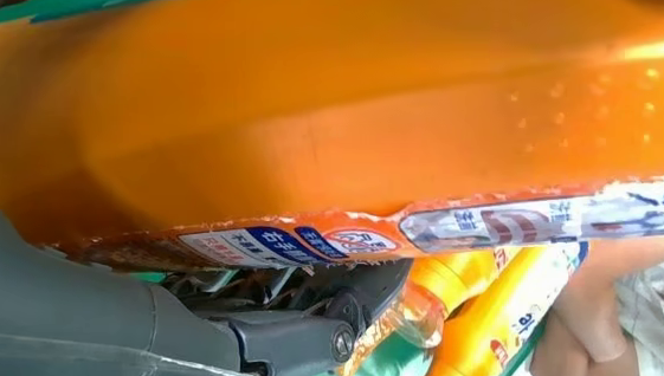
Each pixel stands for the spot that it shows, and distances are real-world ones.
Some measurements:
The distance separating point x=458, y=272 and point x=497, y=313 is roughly 158 mm.
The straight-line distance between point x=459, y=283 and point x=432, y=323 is 44 mm.
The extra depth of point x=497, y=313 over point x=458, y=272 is 123 mm.
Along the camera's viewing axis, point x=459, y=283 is 460 mm out.
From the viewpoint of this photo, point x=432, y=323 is 451 mm away.
